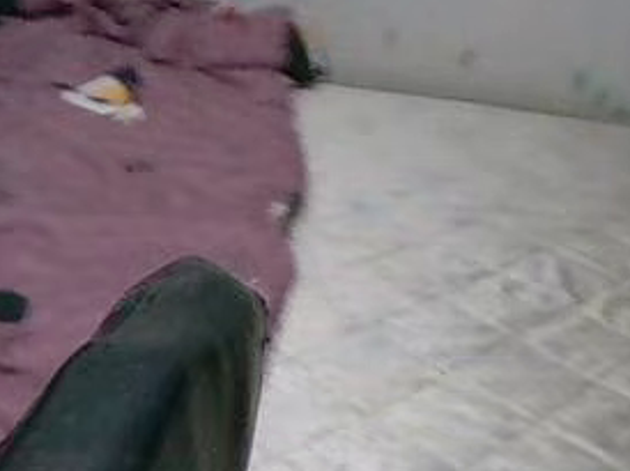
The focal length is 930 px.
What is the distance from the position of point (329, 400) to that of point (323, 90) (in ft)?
2.459

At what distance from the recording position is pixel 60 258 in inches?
35.04

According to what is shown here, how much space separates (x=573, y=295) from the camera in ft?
3.159

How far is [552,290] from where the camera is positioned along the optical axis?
0.970 m

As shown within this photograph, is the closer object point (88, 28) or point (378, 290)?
point (378, 290)

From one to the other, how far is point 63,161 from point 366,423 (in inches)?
18.92

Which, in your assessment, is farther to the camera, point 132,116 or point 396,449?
point 132,116

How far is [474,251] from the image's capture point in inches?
40.44

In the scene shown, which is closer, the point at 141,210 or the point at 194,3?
the point at 141,210

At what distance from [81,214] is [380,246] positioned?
303mm

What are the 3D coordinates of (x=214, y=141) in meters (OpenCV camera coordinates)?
(-0.112, -0.109, 1.127)

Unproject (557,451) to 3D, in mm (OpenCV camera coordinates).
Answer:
(197, 176, 737)

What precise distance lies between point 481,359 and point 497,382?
1.43 inches

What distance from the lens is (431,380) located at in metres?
0.812

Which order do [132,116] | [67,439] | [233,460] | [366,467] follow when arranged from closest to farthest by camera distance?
[67,439] → [233,460] → [366,467] → [132,116]

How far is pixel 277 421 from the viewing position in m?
0.747

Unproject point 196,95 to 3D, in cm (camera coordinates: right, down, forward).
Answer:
(-14.5, -17.7, 123.6)

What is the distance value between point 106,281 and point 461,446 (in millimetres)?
347

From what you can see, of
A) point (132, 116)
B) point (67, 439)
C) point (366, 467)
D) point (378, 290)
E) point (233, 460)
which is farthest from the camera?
point (132, 116)

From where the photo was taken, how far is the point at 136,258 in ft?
2.952

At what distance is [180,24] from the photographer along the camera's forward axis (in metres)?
1.375

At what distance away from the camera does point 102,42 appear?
4.341 ft

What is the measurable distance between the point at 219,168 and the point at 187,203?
8.5 centimetres
